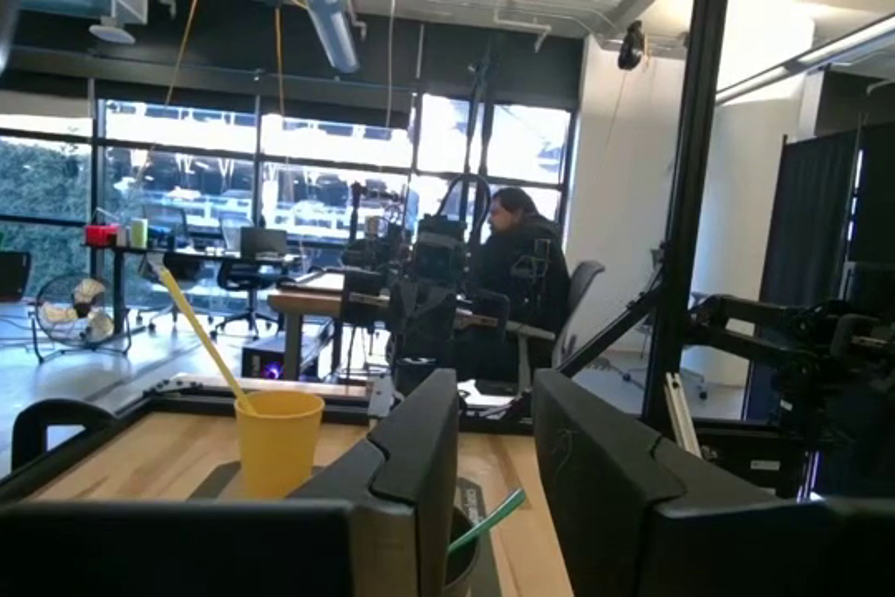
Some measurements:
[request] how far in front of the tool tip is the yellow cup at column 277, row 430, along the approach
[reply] 31.3 cm
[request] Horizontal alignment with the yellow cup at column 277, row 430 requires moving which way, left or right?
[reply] left
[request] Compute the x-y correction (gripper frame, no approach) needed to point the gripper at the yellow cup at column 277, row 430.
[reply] left 16.5 cm, down 21.3 cm
